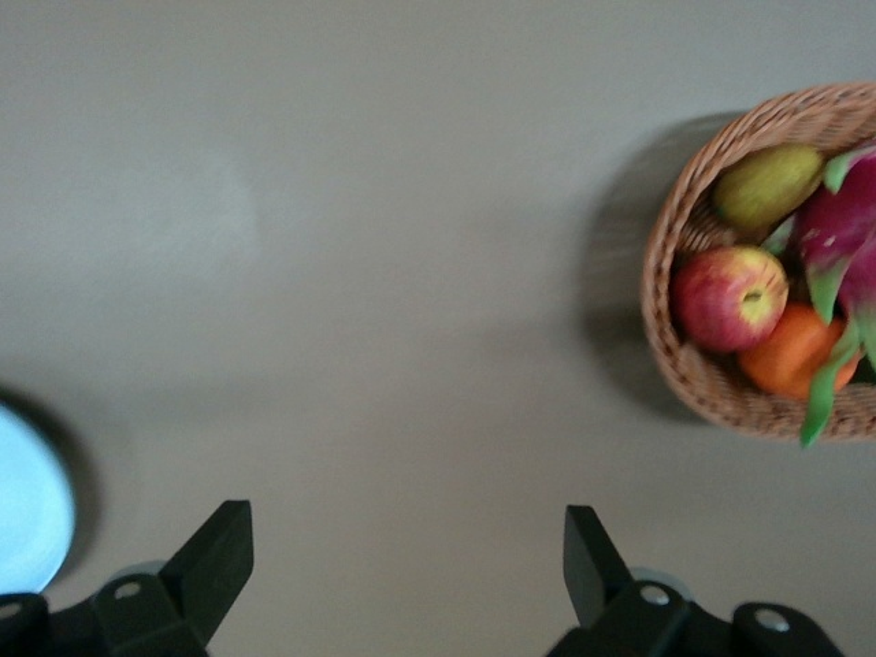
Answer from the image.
Give the distance from the end effector fingertips to the basket @ x=831, y=117.
(1) 0.388m
(2) 0.849m
Answer:
(1) 0.388m
If I want the fingers aimed exactly at the apple @ x=728, y=290, how do I shift them without going forward?
(1) right 0.197m, up 0.075m
(2) right 0.197m, down 0.075m
(3) left 0.197m, up 0.075m
(4) left 0.197m, down 0.075m
Answer:
(1) right 0.197m, up 0.075m
Tell me how far the end effector's fingertips are from the blue plate @ x=37, y=505.
(1) 0.876m
(2) 1.853m
(3) 0.196m
(4) 0.414m
Answer:
(4) 0.414m
